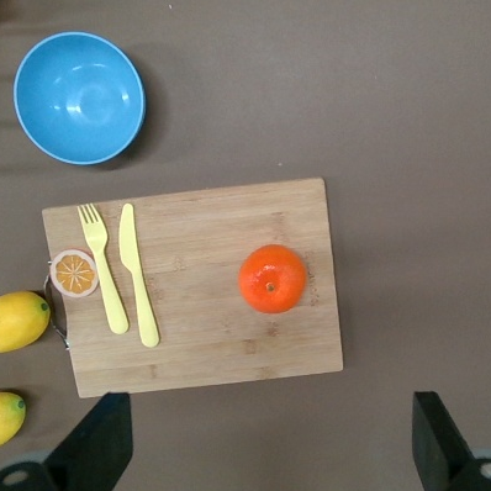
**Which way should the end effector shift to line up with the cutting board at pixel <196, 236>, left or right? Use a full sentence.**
The cutting board at pixel <196, 236> is positioned to the gripper's left.

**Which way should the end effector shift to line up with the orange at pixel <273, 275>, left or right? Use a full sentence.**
The orange at pixel <273, 275> is positioned to the gripper's left.

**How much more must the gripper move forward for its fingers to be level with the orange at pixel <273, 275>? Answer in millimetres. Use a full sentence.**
Along where the gripper points, the separation between its tips and the orange at pixel <273, 275> is 337 millimetres.

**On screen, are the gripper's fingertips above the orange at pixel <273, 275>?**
No.

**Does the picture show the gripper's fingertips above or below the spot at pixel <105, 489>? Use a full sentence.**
In the picture, the gripper's fingertips are above the spot at pixel <105, 489>.

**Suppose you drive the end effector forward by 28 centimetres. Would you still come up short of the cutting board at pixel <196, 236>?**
yes

